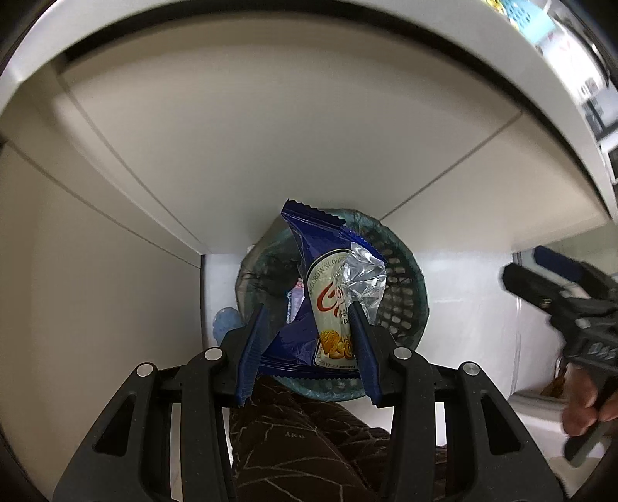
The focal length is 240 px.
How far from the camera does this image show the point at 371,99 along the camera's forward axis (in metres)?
0.150

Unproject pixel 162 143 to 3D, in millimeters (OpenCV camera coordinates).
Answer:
(-137, -106, 178)

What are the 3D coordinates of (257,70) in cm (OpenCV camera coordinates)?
(-3.2, -12.1, 12.0)

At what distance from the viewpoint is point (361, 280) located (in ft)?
0.407

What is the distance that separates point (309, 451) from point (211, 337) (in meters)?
0.555

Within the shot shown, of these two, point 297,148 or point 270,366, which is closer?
point 270,366

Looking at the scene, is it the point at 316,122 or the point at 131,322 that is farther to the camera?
the point at 131,322

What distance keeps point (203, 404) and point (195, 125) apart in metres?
0.201

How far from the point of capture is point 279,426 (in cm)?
32.9

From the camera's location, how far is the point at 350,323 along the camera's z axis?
10.3 cm

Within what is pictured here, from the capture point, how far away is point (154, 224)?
370 millimetres

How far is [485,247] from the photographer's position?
2.392 feet

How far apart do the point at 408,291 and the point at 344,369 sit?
31.0cm

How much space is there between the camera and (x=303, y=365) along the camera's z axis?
0.315ft

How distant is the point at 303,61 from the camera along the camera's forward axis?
115 millimetres

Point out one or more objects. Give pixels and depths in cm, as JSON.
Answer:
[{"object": "basket rise beige cabinet doors", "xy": [270, 135], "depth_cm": 19.4}, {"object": "blue snack wrapper", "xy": [328, 294], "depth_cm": 10.2}]

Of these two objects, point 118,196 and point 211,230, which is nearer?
point 118,196

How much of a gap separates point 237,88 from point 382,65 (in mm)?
101
